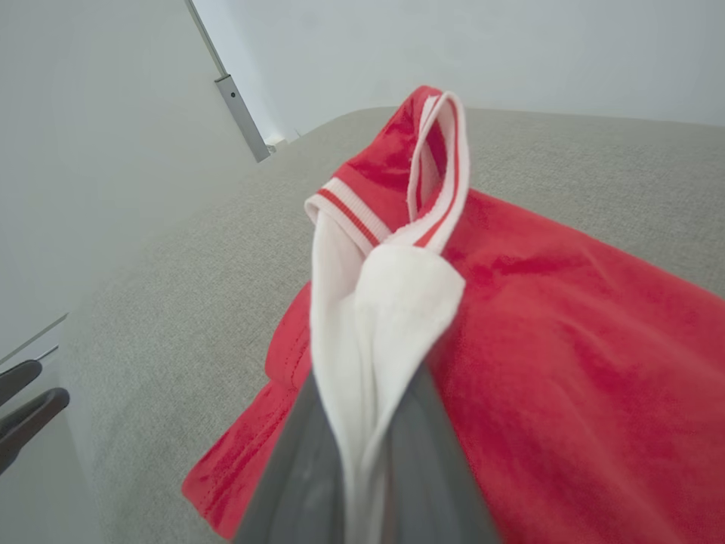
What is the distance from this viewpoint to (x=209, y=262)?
34.5 cm

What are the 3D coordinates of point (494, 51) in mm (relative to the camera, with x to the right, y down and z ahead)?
(185, -309, 529)

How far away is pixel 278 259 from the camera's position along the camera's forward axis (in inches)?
11.63

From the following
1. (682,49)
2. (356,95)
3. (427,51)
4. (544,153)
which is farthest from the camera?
(356,95)

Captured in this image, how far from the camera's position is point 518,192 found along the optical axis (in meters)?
0.245

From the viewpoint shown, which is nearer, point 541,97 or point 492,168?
point 492,168

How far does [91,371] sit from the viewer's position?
306 mm

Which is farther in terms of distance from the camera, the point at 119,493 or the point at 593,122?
the point at 593,122

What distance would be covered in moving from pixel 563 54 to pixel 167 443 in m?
0.579

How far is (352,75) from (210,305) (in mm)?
627

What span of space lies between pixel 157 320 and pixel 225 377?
0.125 m

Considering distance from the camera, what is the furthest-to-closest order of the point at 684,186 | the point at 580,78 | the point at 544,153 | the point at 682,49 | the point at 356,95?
the point at 356,95 → the point at 580,78 → the point at 682,49 → the point at 544,153 → the point at 684,186

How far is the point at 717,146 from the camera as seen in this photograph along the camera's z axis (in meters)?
0.213

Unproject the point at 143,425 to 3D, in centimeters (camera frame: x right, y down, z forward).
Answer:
(-13.6, 9.5, 22.8)

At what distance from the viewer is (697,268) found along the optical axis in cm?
15.1

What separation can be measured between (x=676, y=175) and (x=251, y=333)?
0.888 ft

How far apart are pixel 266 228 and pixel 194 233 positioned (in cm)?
12.3

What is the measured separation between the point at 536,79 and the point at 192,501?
0.592m

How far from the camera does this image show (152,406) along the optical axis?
23.7cm

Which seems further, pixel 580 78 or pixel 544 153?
pixel 580 78

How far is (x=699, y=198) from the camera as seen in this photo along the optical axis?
18.2cm

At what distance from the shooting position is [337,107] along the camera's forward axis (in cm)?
83.6

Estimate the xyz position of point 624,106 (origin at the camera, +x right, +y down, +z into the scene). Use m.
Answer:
(0.319, -0.203, 0.443)
